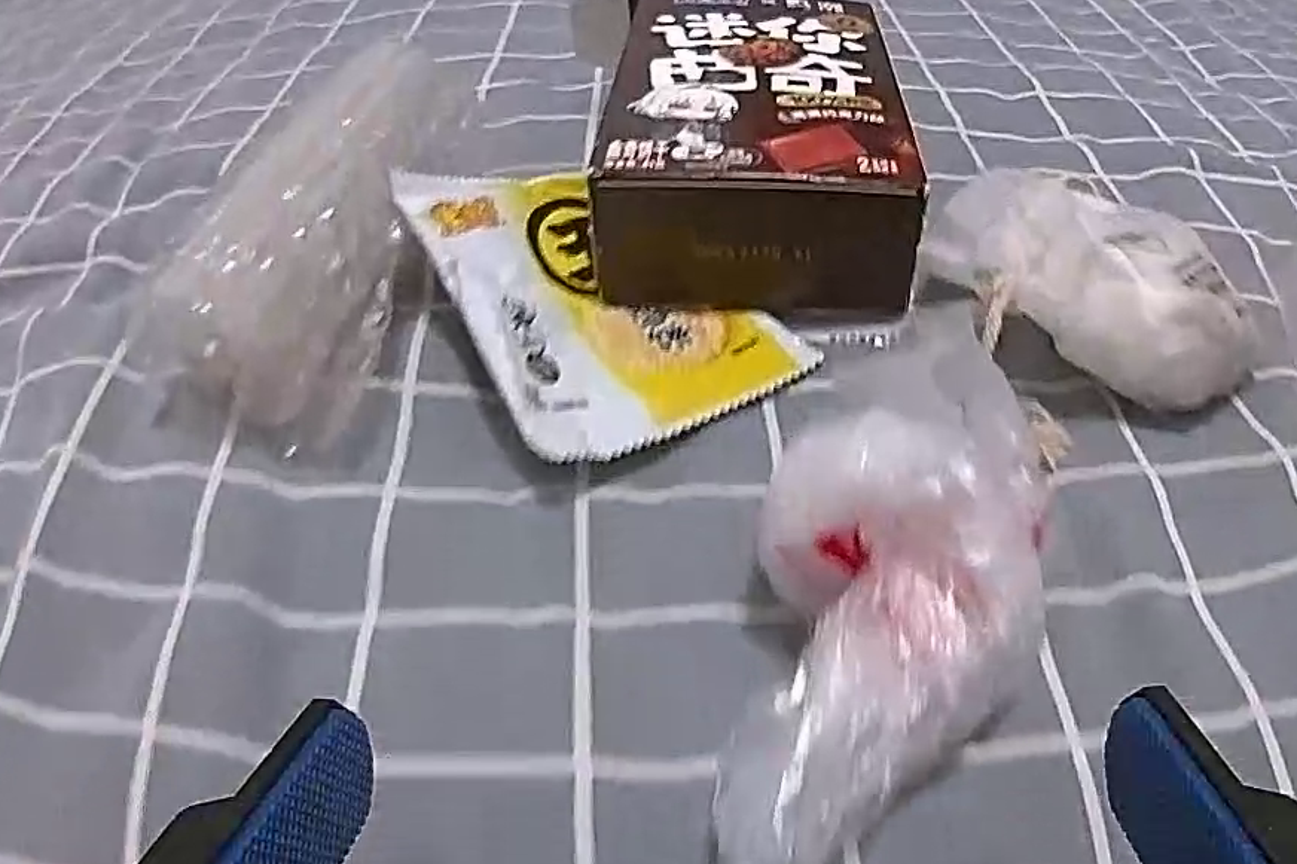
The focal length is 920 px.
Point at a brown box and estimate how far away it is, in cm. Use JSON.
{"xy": [754, 173], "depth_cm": 22.9}
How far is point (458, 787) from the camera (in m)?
0.163
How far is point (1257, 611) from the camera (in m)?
0.195
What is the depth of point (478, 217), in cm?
25.1
